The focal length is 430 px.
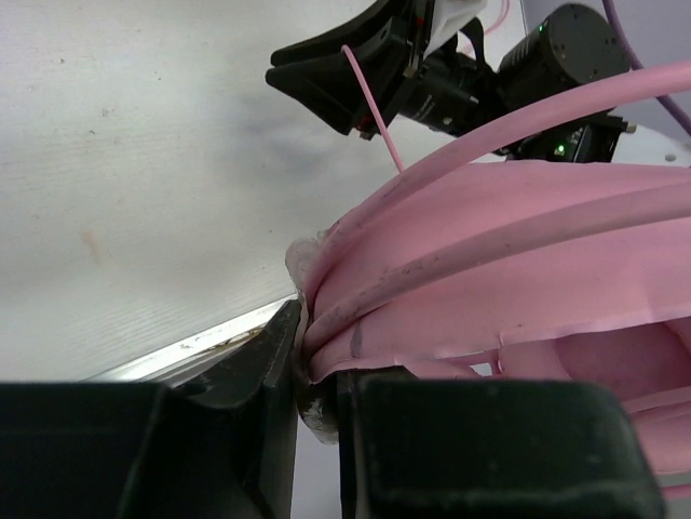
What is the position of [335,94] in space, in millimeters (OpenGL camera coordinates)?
(-2, 132, -331)

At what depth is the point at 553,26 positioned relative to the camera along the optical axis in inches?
9.99

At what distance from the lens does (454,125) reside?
0.333 m

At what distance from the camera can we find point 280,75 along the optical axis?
1.086 ft

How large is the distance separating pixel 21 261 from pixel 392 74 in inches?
12.05

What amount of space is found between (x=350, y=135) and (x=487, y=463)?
486 millimetres

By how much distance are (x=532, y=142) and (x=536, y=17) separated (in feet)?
1.785

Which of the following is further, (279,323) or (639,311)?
(279,323)

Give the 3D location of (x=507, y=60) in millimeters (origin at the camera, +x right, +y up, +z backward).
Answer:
(119, 141, -292)

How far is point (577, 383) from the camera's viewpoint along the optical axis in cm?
3.5

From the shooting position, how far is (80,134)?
33.6 centimetres

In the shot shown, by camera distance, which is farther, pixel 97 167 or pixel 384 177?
pixel 384 177

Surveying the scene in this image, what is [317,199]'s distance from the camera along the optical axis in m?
0.465

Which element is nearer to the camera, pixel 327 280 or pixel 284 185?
pixel 327 280

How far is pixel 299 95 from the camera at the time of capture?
34.3 centimetres

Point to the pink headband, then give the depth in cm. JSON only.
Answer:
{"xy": [432, 281], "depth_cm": 9.2}

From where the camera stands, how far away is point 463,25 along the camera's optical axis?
27.7 centimetres

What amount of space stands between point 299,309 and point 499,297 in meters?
0.068
